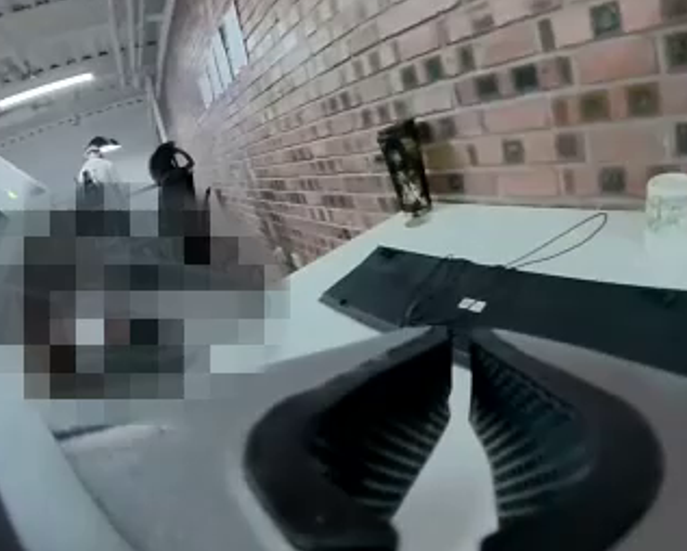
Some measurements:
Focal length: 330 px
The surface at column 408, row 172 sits 0.620 m from the camera.
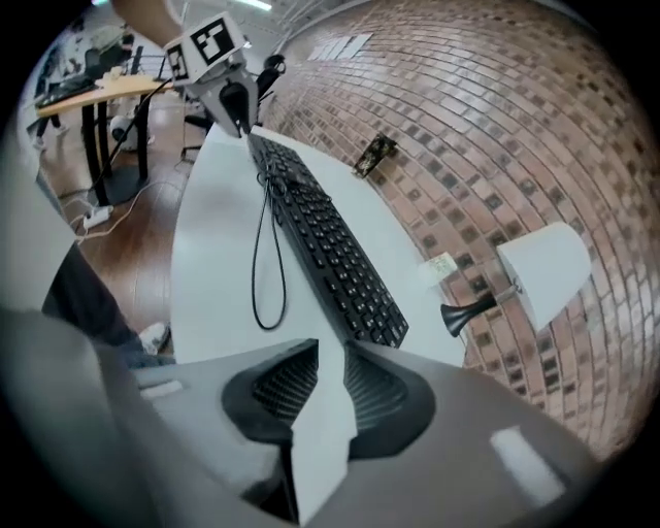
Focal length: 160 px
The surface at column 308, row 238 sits 0.180 m from the camera.
